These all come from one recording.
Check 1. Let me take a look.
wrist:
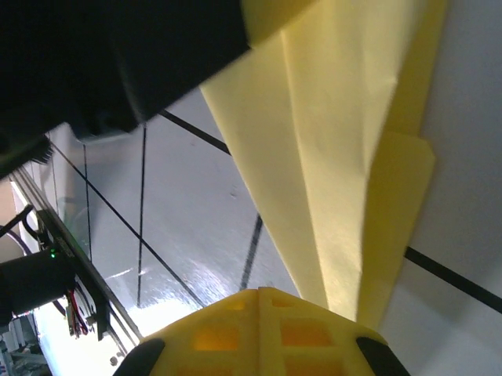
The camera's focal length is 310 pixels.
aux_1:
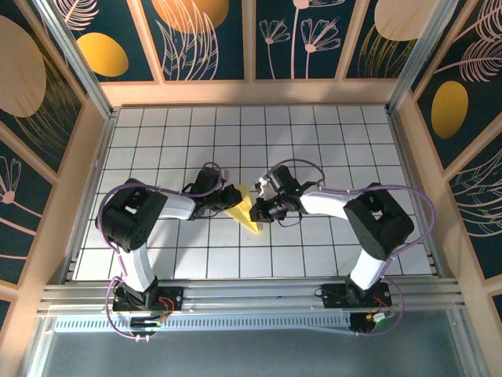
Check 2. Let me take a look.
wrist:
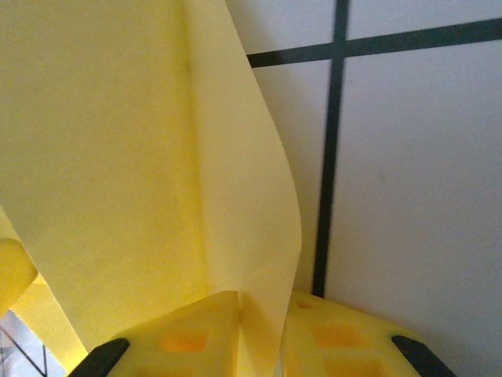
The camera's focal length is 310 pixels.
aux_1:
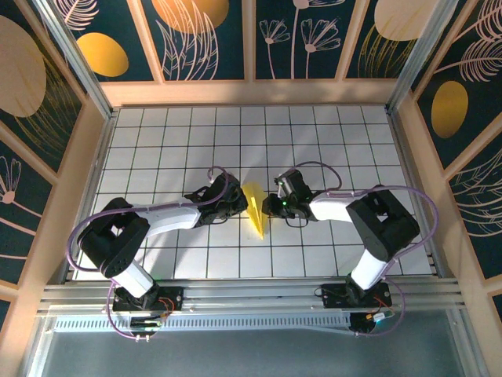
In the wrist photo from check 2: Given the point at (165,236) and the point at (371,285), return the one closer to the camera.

The point at (371,285).

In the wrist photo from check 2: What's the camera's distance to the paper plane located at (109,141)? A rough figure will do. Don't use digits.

Four inches.

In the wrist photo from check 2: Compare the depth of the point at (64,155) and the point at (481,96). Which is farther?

The point at (64,155).

